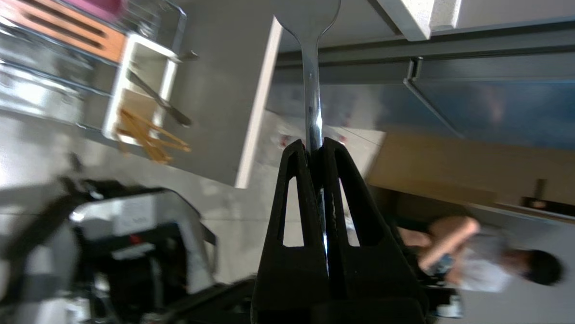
the point at column 144, row 134 distance from viewpoint (mm): 509
depth to the point at column 164, row 153 (mm): 506
measured depth of the point at column 189, row 155 (mm): 483
spatial distance the point at column 164, row 153 to the point at column 158, row 152 (mm): 10
